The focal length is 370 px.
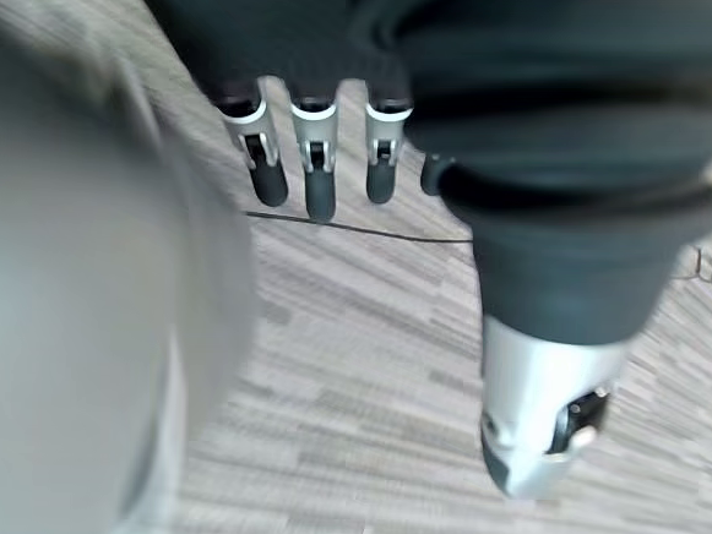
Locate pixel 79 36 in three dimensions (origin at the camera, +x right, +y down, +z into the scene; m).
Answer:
(-0.332, -0.276, 0.447)

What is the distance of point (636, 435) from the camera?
0.995m

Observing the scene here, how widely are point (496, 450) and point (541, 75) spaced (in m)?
0.139

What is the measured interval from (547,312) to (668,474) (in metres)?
1.456

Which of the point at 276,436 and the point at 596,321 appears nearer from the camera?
the point at 596,321

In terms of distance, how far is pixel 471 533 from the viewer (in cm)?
72.2

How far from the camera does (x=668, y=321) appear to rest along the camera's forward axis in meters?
1.104

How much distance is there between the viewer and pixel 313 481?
569 millimetres

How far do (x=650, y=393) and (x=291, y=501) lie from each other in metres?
1.042

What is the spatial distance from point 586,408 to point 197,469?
515 mm

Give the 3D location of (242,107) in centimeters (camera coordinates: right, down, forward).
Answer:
(-3.7, -5.3, 12.3)

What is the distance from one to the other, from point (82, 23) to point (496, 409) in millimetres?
603

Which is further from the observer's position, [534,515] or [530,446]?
[534,515]

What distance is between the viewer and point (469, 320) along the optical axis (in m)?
0.740

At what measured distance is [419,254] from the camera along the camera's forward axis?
69.1 centimetres

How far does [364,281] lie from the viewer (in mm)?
633

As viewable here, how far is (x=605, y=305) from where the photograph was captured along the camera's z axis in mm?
62

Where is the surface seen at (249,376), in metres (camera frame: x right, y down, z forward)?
(-0.153, 0.156, 0.527)

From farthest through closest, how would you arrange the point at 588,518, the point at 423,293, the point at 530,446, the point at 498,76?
the point at 588,518, the point at 423,293, the point at 530,446, the point at 498,76

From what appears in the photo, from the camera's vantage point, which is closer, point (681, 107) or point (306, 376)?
point (681, 107)

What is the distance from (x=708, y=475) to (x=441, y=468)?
1177 millimetres

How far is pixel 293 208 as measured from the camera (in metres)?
0.575

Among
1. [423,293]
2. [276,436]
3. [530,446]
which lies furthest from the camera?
[423,293]
